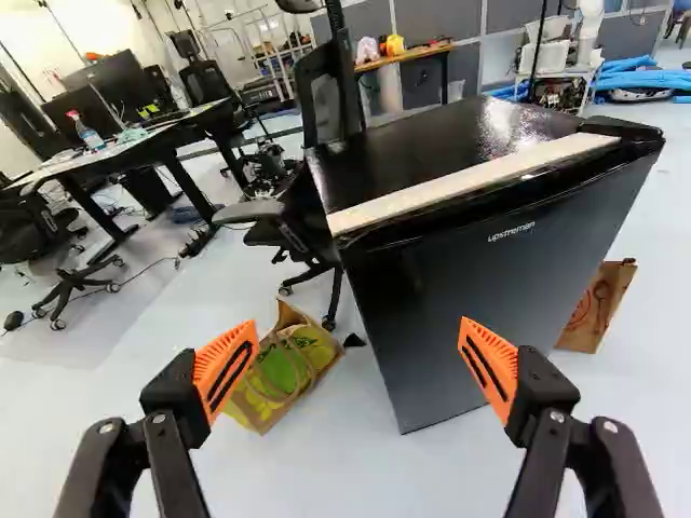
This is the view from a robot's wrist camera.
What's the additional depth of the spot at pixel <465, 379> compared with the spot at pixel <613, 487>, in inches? 22.5 in
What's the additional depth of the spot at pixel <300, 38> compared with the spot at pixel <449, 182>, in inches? 203.5 in
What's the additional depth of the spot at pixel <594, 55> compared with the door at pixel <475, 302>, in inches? 56.4 in
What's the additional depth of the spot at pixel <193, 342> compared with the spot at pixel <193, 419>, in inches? 48.2 in
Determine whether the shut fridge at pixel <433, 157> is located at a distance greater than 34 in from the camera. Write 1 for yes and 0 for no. 0
